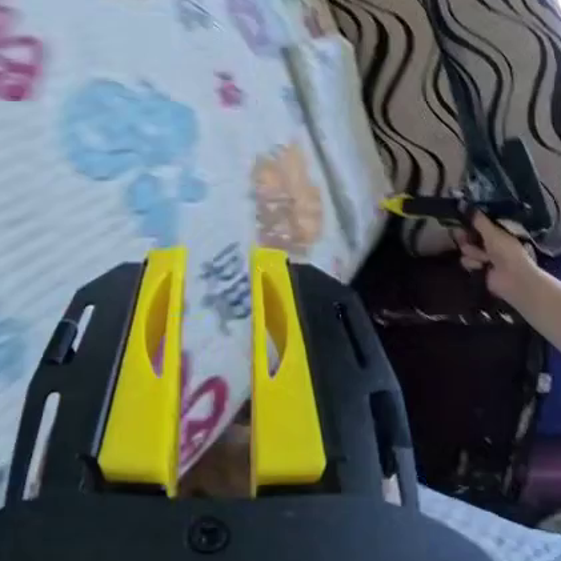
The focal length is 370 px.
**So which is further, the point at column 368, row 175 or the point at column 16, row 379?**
The point at column 368, row 175

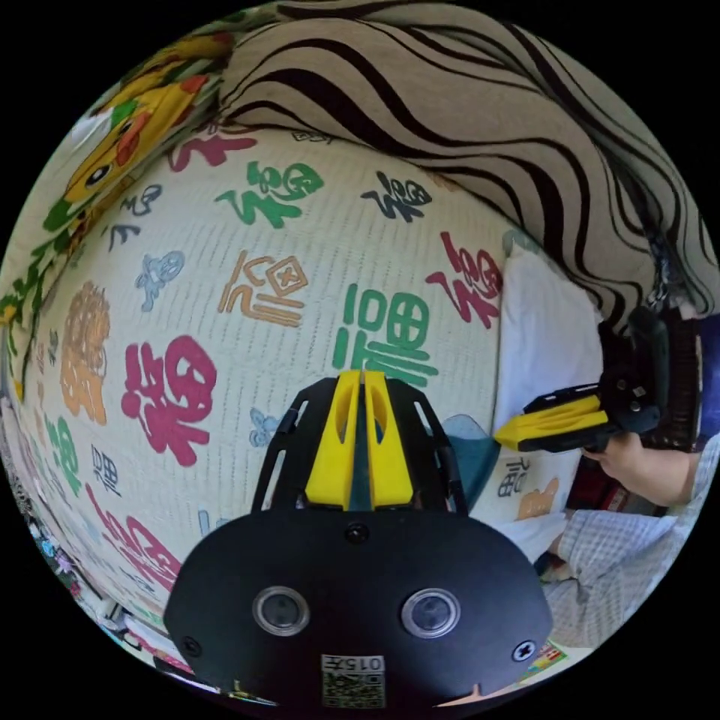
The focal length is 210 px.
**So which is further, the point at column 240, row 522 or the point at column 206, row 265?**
The point at column 206, row 265

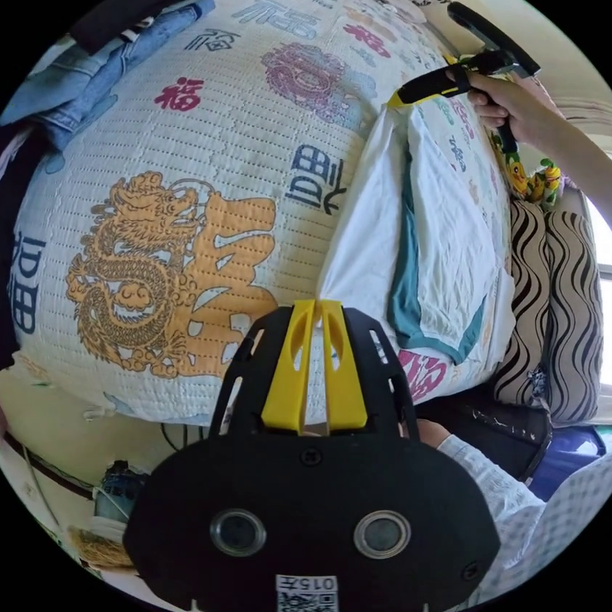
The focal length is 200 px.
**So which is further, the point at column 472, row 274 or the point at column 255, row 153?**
The point at column 472, row 274

